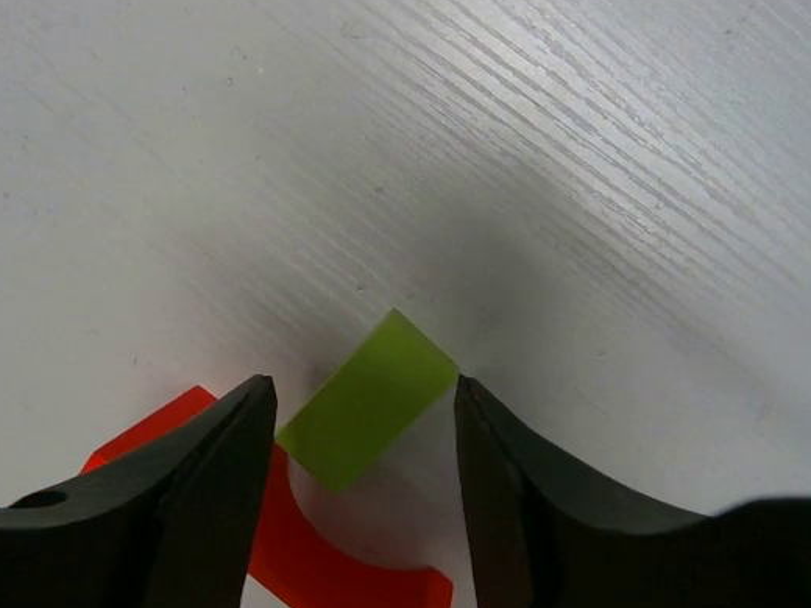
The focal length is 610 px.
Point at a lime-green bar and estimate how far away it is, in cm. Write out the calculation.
Position in the image: (398, 370)
Endpoints: (309, 470), (428, 340)
Apparent size = √((428 − 309)² + (470 − 340)²) = 176 px
Actual size ≈ 5.1 cm
Distance = focal length × actual size / apparent size = 610 × 5.1 / 176 = 17.7 cm
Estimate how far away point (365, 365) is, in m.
0.168
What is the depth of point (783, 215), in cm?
14.6
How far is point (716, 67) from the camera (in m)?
0.142
